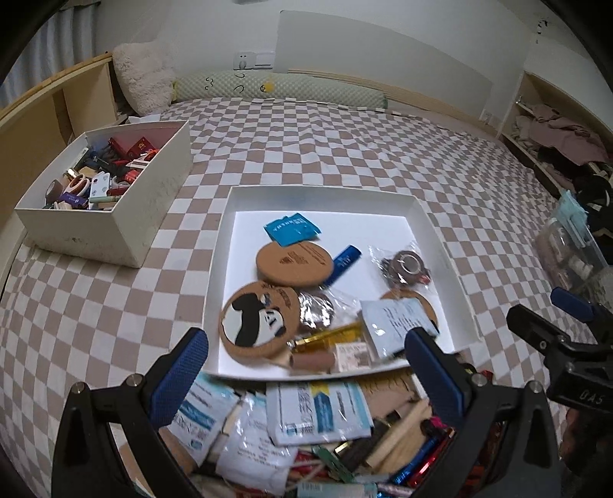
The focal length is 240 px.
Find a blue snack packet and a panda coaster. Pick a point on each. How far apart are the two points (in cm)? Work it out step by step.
Blue snack packet: pixel (288, 230), depth: about 33.5 cm
Panda coaster: pixel (258, 320), depth: about 24.1 cm
Difference across the image: about 11.0 cm
Depth difference = 33.5 - 24.1 = 9.4 cm
Straight-line distance = sqrt(difference across the image^2 + depth difference^2) = sqrt(11.0^2 + 9.4^2) = 14.5 cm
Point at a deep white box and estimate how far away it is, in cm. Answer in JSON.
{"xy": [360, 218], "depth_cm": 38.8}
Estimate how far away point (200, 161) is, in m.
0.43
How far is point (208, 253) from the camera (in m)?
0.32
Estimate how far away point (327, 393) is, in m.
0.20
